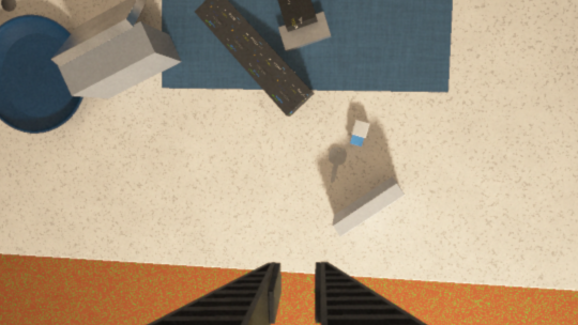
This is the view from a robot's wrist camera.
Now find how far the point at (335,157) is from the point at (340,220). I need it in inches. 4
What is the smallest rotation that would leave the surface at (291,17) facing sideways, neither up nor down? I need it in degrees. 82
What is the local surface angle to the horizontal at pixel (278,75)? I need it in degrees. 9
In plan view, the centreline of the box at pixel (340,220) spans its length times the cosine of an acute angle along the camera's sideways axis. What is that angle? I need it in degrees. 36
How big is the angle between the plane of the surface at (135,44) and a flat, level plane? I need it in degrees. 0
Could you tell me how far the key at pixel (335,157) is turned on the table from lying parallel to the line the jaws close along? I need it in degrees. 76
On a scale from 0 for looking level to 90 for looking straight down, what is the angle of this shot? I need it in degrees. 77
